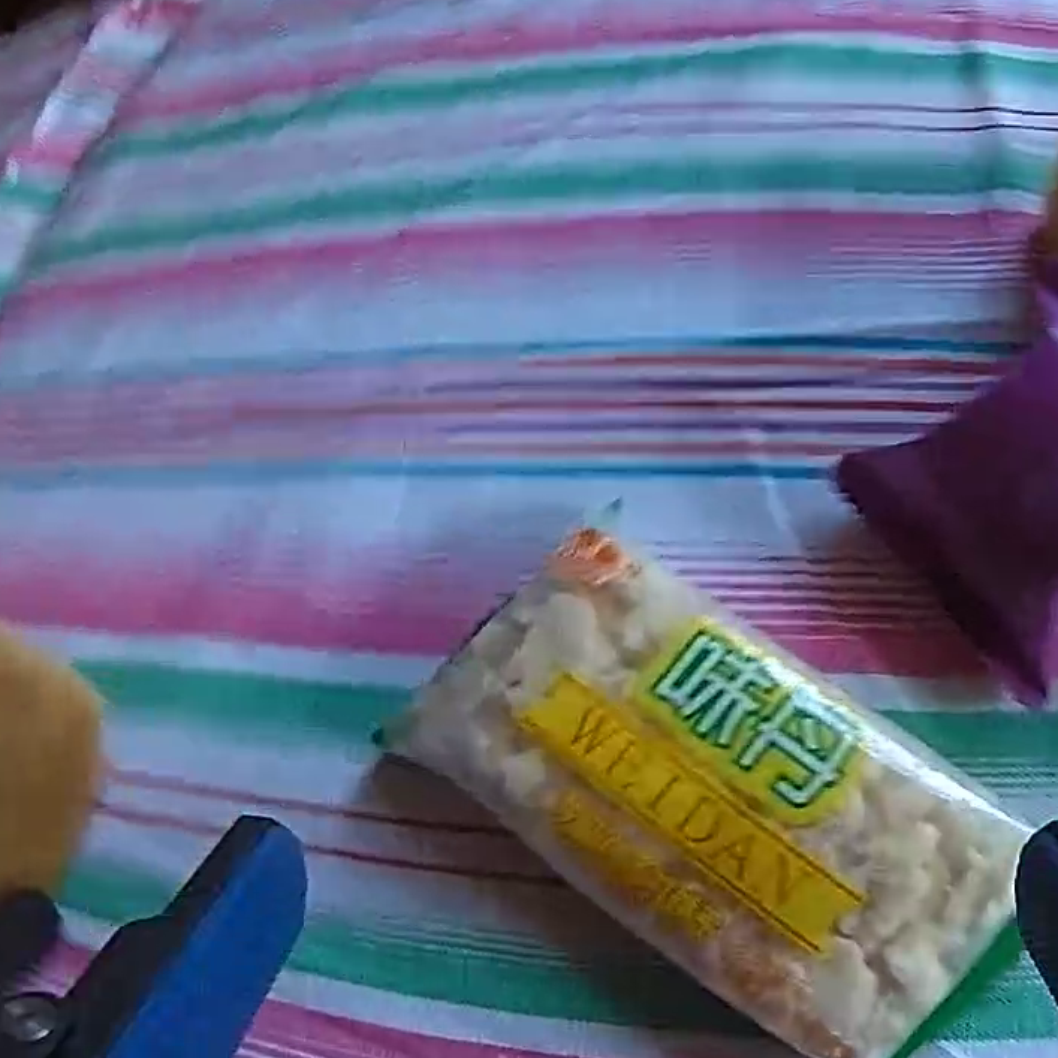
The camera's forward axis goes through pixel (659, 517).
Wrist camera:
Report the vector from the camera to the purple snack pouch as three numbers in m, with axes x right, y down, z forward.

(0.058, -0.009, 0.141)

camera frame is x right, y down, z forward. where is the snack packet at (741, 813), in m?

(0.012, 0.037, 0.134)

